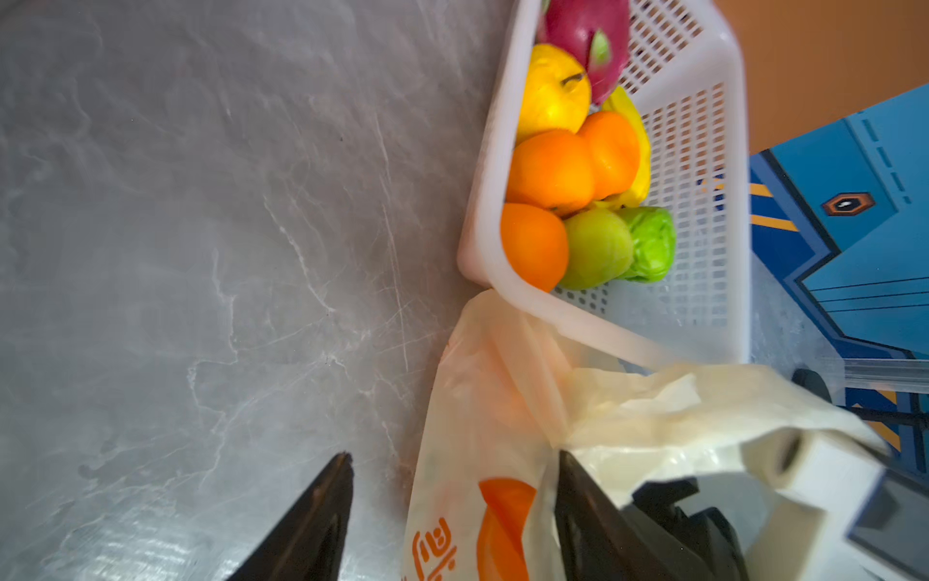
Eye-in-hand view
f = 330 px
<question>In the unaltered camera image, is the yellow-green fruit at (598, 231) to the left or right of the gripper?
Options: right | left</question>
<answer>right</answer>
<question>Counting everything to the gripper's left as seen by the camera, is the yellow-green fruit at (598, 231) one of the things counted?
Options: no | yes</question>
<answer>no</answer>
